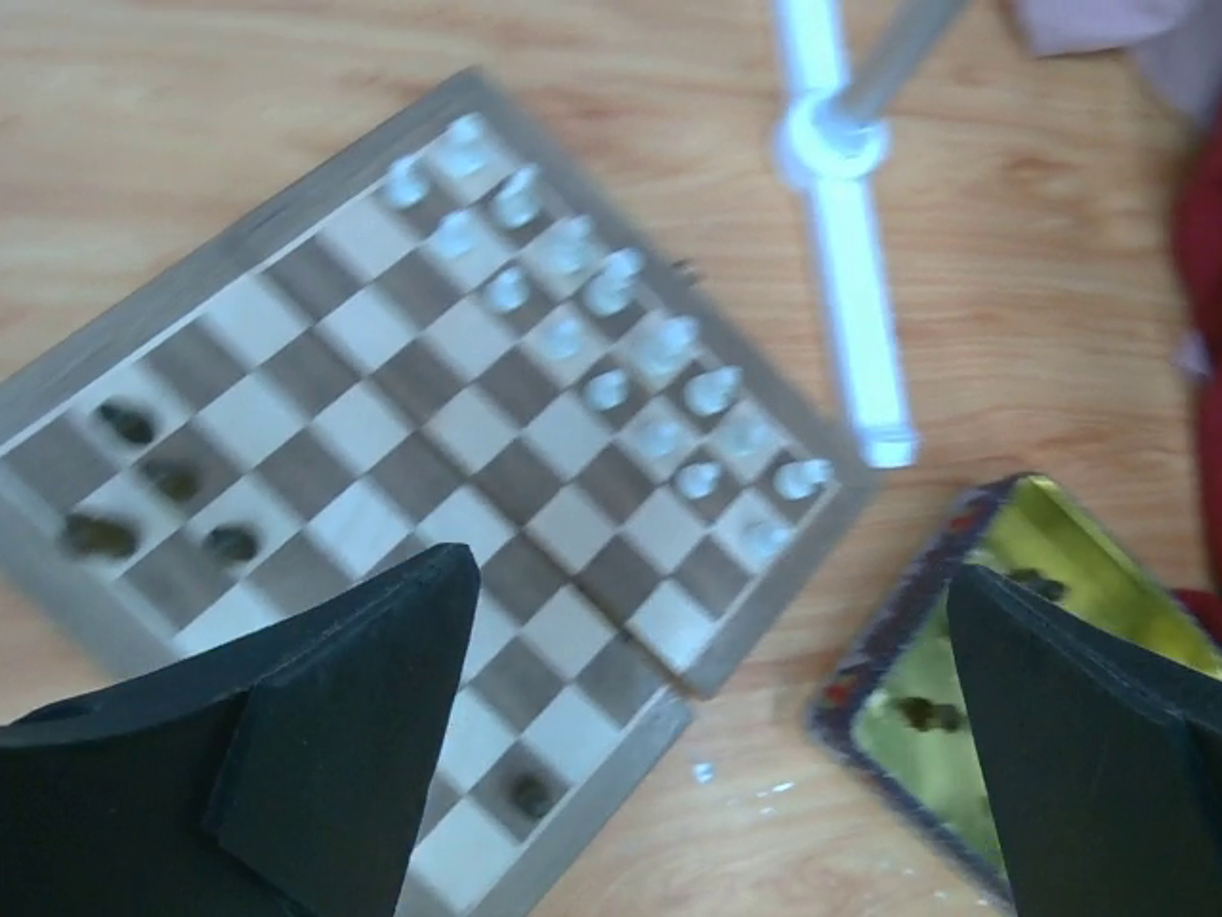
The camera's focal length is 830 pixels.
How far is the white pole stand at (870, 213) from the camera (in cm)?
40.6
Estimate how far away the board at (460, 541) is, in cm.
34.8
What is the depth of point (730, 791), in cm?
39.0
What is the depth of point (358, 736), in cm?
10.2
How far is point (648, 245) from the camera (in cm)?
40.7
